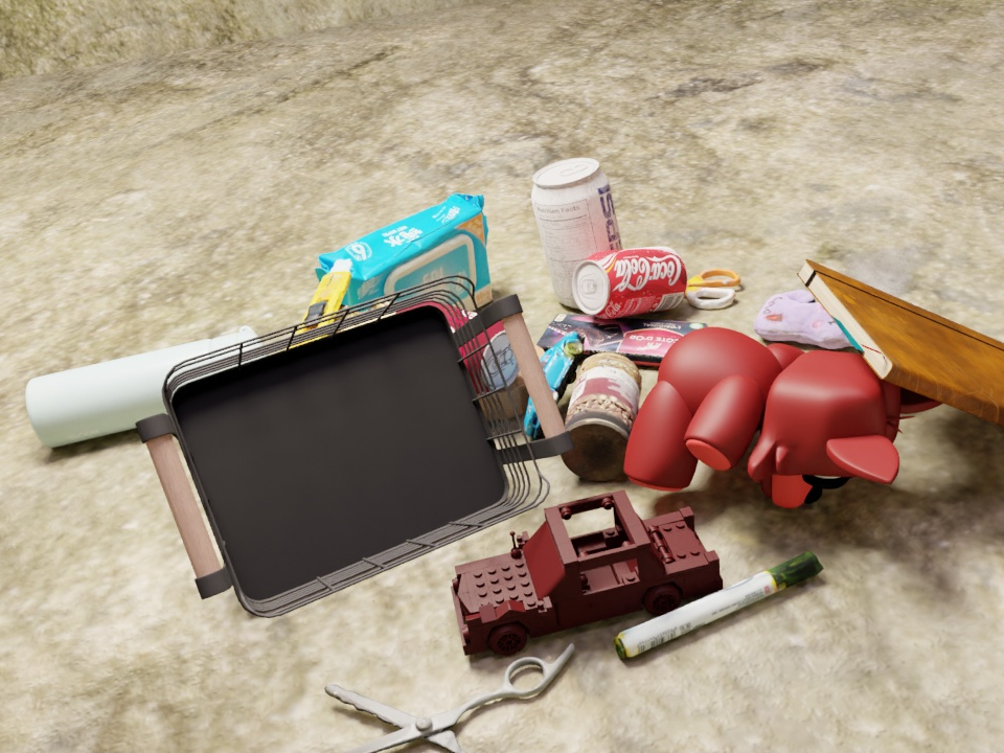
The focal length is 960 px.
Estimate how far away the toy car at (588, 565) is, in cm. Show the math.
Opposite edges: (457, 623), (715, 552)
Actual size parallel to the image plane ≈ 17.1 cm
Size in the image = √((715 − 457)² + (623 − 552)²) = 268 px
Depth = focal length × actual size ÷ size in the image = 960 × 17.1 ÷ 268 = 61.3 cm
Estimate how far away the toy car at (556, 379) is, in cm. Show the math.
Opposite edges: (574, 332), (525, 435)
Actual size parallel to the image plane ≈ 9.6 cm
Size in the image = √((574 − 525)² + (435 − 332)²) = 114 px
Depth = focal length × actual size ÷ size in the image = 960 × 9.6 ÷ 114 = 80.8 cm
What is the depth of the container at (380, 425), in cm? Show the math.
Opposite edges: (172, 514), (543, 373)
Actual size parallel to the image plane ≈ 26.2 cm
Size in the image = √((543 − 172)² + (514 − 373)²) = 397 px
Depth = focal length × actual size ÷ size in the image = 960 × 26.2 ÷ 397 = 63.4 cm
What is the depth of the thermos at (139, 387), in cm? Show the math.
Opposite edges: (24, 392), (256, 336)
Actual size parallel to the image plane ≈ 21.8 cm
Size in the image = √((256 − 24)² + (392 − 336)²) = 239 px
Depth = focal length × actual size ÷ size in the image = 960 × 21.8 ÷ 239 = 87.6 cm
